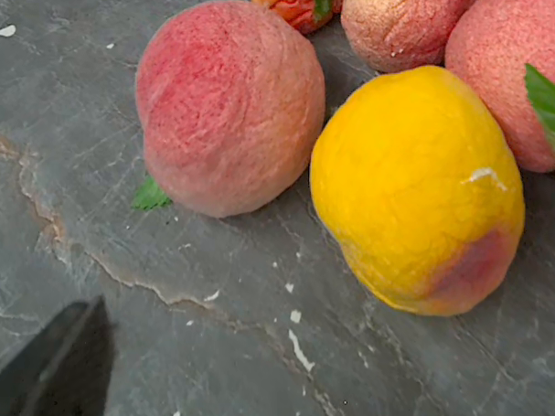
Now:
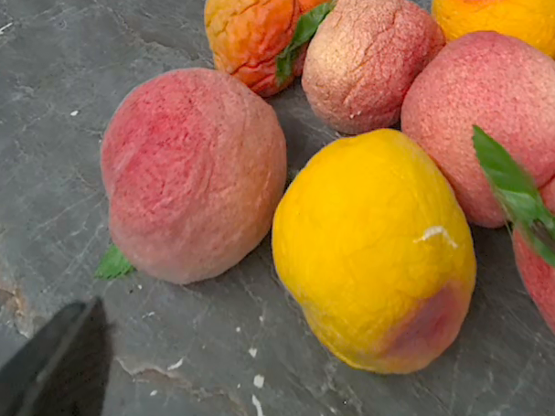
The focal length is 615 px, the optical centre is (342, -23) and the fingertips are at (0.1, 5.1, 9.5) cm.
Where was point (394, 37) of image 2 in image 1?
out of view
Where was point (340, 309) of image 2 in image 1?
[381, 249]
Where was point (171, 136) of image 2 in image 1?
[205, 67]
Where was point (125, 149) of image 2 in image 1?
[159, 79]
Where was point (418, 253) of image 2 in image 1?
[465, 195]
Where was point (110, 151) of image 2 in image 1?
[144, 81]
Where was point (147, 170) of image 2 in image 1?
[181, 101]
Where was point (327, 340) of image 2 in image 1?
[366, 279]
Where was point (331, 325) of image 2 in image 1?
[371, 265]
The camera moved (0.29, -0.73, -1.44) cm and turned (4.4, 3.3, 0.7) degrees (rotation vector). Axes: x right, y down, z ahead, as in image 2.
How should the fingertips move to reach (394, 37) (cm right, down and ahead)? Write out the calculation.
Match in image 1: out of view, so can't triangulate
Estimated depth ≈ 27.3 cm
Right of the camera ≈ 2.3 cm
Down from the camera ≈ 2.5 cm
Offset = (right, down, depth) - fingertips = (2.3, 2.5, 27.3) - (0.1, 5.1, 9.5) = (2.2, -2.6, 17.8) cm
Between the fingers? no
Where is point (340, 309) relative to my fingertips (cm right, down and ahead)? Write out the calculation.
Match in image 1: (381, 249)
Lens distortion: small
Without the rotation = (381, 249) rotated by (-4.4, -3.3, -0.7) degrees = (350, 307)
Disparity in x = 350 - 340 = 10 px
Pixels from centre = 350 - 342 = 8 px
Depth = (focal length * move right - pixels from centre * move ahead) / disparity = (615 * 0.29 - 8 * (-1.44)) / 10 = (178.35 - (-11.52)) / 10 = 189.87 / 10 = 19.0 cm
Right of the camera ≈ -0.1 cm
Down from the camera ≈ 9.6 cm
Offset = (right, down, depth) - fingertips = (-0.1, 9.6, 19.0) - (0.1, 5.1, 9.5) = (-0.2, 4.5, 9.5) cm
Between the fingers? no
